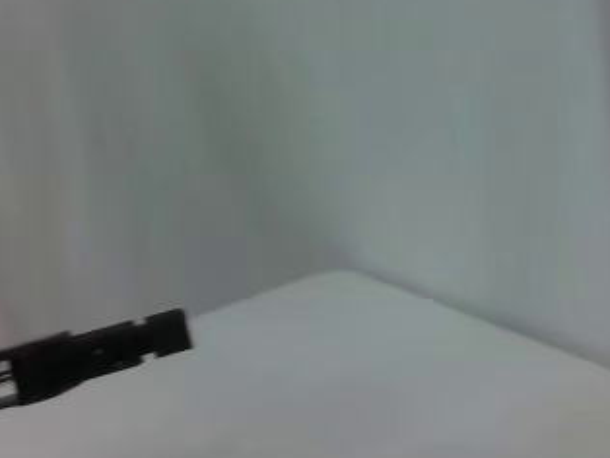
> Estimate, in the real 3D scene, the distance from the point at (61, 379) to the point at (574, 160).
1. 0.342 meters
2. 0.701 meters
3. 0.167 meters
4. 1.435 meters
1
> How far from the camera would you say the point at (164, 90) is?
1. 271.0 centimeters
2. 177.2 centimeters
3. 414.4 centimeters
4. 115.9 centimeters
4
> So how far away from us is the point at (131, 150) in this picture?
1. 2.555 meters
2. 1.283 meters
2
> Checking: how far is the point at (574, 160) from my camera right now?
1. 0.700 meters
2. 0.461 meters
1
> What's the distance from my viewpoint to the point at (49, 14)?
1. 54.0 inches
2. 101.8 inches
1
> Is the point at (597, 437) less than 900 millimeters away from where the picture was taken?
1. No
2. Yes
2
